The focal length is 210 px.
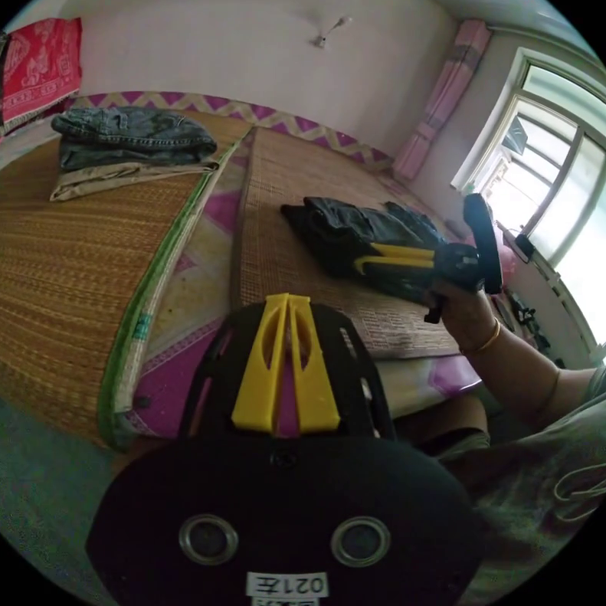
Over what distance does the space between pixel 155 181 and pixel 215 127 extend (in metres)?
1.17

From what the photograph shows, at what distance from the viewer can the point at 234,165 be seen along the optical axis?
0.77 m

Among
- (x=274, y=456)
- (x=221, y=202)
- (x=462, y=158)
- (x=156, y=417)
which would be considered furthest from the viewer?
(x=462, y=158)

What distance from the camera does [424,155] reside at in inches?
75.20

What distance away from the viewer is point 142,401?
0.20 meters

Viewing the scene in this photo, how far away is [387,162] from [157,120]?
2773mm

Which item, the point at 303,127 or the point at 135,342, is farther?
the point at 303,127

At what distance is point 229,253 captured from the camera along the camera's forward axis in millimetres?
428

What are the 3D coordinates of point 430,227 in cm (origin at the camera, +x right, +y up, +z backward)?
(73.4, 42.6, -107.3)

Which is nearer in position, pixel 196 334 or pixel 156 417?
pixel 156 417

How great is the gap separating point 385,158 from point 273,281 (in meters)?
2.88

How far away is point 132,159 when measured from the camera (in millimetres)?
378

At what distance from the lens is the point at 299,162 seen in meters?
1.11

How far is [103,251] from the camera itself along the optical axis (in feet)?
0.88

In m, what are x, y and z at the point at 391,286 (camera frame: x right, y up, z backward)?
(0.222, 0.039, -0.518)

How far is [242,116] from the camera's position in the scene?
1.72 meters

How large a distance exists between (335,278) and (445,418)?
29.98 inches
